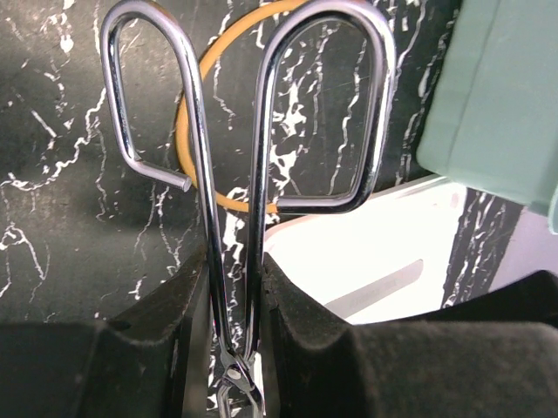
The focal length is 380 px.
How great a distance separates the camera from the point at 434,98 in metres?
0.387

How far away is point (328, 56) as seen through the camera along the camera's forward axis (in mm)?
299

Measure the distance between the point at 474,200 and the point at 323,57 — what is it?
33.3 centimetres

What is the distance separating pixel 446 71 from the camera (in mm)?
376

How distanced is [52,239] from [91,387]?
224 mm

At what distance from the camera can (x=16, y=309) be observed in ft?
0.704

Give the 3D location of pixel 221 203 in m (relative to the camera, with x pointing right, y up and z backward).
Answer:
(-0.043, 0.004, -0.277)

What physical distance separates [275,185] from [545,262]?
0.523 meters

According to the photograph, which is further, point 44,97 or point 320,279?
point 320,279

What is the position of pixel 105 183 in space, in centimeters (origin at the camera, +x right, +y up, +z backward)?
(-10.9, 1.6, -22.5)

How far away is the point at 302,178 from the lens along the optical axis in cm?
32.4

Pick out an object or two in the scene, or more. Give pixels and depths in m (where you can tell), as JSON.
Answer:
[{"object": "metal forceps", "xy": [259, 157]}, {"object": "teal bin", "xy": [523, 96], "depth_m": 0.317}]

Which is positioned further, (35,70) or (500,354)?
(35,70)

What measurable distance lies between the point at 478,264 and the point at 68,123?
0.587m

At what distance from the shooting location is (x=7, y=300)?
0.688 ft

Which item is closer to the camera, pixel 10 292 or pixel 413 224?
pixel 10 292

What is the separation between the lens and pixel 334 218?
1.114 feet

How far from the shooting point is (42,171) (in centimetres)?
20.1
